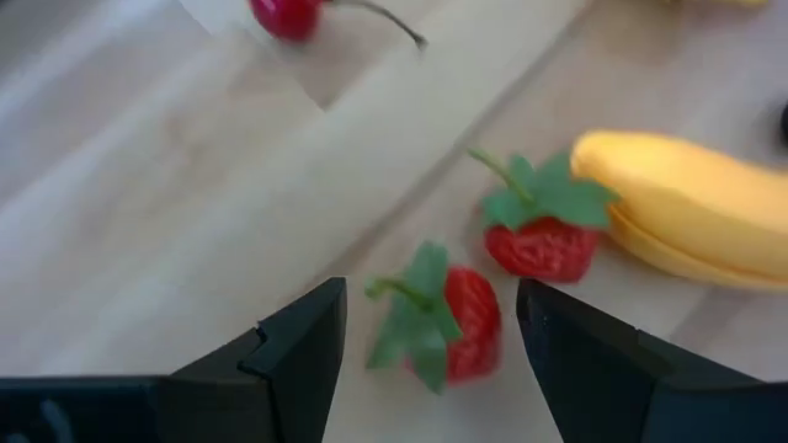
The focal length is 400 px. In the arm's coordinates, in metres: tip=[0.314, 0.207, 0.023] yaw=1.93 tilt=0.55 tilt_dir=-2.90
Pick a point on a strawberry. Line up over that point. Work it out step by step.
Strawberry: pixel (445, 323)
Going straight down, the gripper lands at: (434, 294)
Offset right in the image: about 0.001 m
Offset up in the image: about -0.008 m
Image right, in the arm's axes = (cos(yaw), sin(yaw)) = (cos(1.93), sin(1.93)) = (-0.352, 0.936)
Image up, in the arm's axes = (-sin(yaw), cos(yaw)) = (-0.936, -0.352)
Move = offset right * image right + offset up * image up = 0.001 * (-0.352, 0.936) + (-0.008) * (-0.936, -0.352) = (0.007, 0.004) m
Goal = tip + move = (0.314, 0.207) + (0.007, 0.004) = (0.321, 0.211) m
Distance to move = sqrt(0.007^2 + 0.004^2) = 0.008 m
Already lined up (within 0.02 m)? 0.008 < 0.02, so yes
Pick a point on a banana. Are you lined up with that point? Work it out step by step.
Banana: pixel (690, 211)
Going straight down, the gripper lands at: (434, 294)
Offset right in the image: about 0.066 m
Offset up in the image: about 0.021 m
Image right, in the arm's axes = (cos(yaw), sin(yaw)) = (cos(1.93), sin(1.93)) = (-0.352, 0.936)
Image up, in the arm's axes = (-sin(yaw), cos(yaw)) = (-0.936, -0.352)
Move = offset right * image right + offset up * image up = 0.066 * (-0.352, 0.936) + 0.021 * (-0.936, -0.352) = (-0.043, 0.054) m
Goal = tip + move = (0.314, 0.207) + (-0.043, 0.054) = (0.271, 0.261) m
Distance to move = sqrt((-0.043)^2 + 0.054^2) = 0.069 m
Lined up (within 0.02 m)? 0.069 >= 0.02, so no
